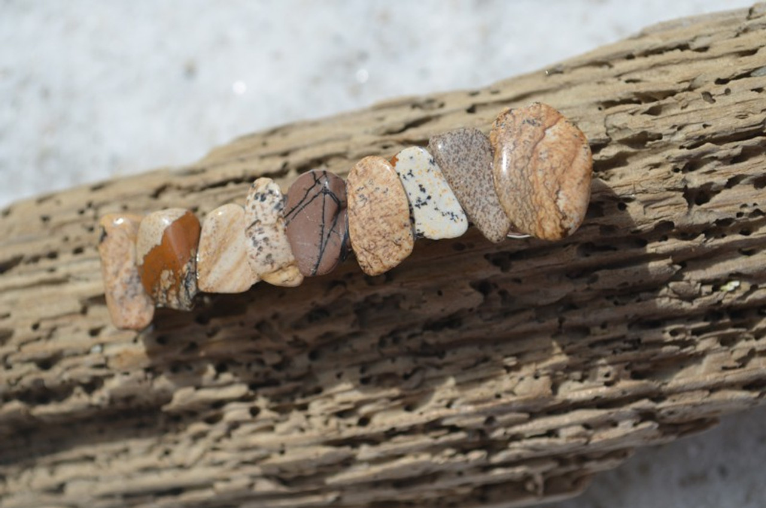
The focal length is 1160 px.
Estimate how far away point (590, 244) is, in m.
0.204
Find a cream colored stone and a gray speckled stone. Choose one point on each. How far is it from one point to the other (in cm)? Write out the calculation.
Cream colored stone: at (378, 215), depth ≈ 19.4 cm
Gray speckled stone: at (471, 179), depth ≈ 19.3 cm
Difference across the image ≈ 1.7 cm
Depth difference = 19.4 - 19.3 = 0.1 cm
Total distance = sqrt(difference across the image^2 + depth difference^2) = sqrt(1.7^2 + 0.1^2) = 1.7 cm
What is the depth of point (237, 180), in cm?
22.2
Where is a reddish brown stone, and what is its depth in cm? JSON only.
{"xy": [317, 221], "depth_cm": 19.8}
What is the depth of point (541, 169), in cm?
18.8
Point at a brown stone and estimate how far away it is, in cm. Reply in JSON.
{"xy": [541, 171], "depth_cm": 18.8}
